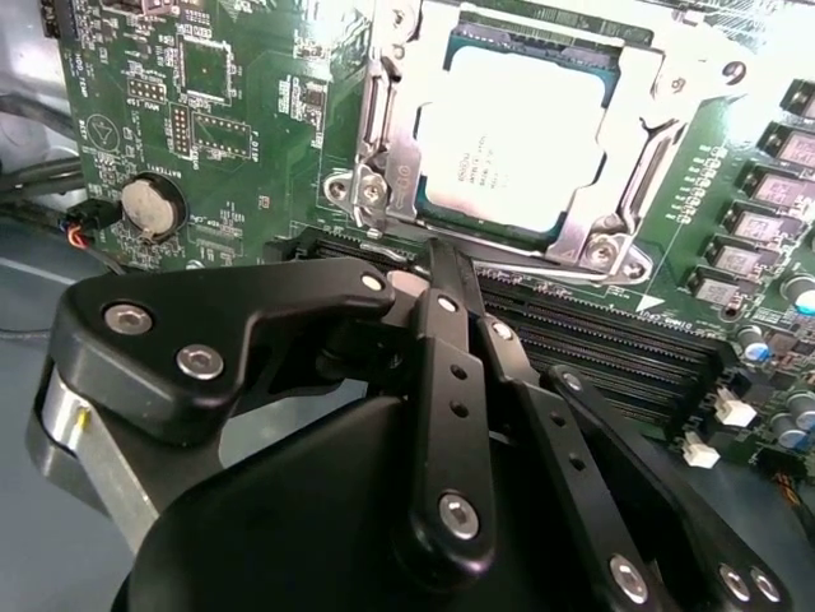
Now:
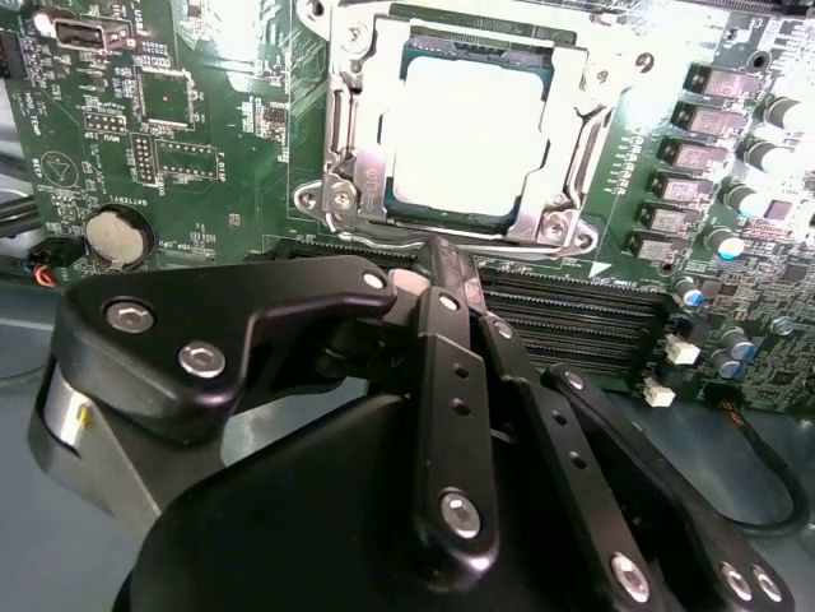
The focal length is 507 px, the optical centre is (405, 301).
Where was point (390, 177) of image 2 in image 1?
[423, 176]
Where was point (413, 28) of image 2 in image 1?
[463, 14]
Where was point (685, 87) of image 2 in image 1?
[782, 106]
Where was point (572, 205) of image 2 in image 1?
[625, 229]
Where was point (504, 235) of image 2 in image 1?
[544, 253]
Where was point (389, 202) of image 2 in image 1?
[420, 202]
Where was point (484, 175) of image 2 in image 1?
[527, 184]
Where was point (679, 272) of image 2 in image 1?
[745, 319]
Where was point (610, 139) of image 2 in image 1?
[680, 159]
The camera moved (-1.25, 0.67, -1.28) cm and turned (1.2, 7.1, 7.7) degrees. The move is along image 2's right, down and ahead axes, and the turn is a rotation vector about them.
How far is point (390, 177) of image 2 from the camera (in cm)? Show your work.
Match in image 1: (423, 176)
Lens distortion: small
With the camera's turn undone = (423, 176) rotated by (-1.2, -7.1, -7.7) degrees = (344, 189)
Parallax in x = 344 - 390 = -46 px
Pixels from centre = 344 - 405 = -61 px
Depth = (focal length · move right - pixels from centre · move ahead) / parallax = (507 · (-1.25) - (-61) · (-1.28)) / (-46) = (-633.75 - 78.08) / (-46) = -711.83 / (-46) = 15.5 cm
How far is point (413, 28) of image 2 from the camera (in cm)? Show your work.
Match in image 1: (463, 14)
Lens distortion: small
With the camera's turn undone = (463, 14) rotated by (-1.2, -7.1, -7.7) degrees = (362, 27)
Parallax in x = 362 - 413 = -51 px
Pixels from centre = 362 - 405 = -43 px
Depth = (focal length · move right - pixels from centre · move ahead) / parallax = (507 · (-1.25) - (-43) · (-1.28)) / (-51) = (-633.75 - 55.04) / (-51) = -688.79 / (-51) = 13.5 cm
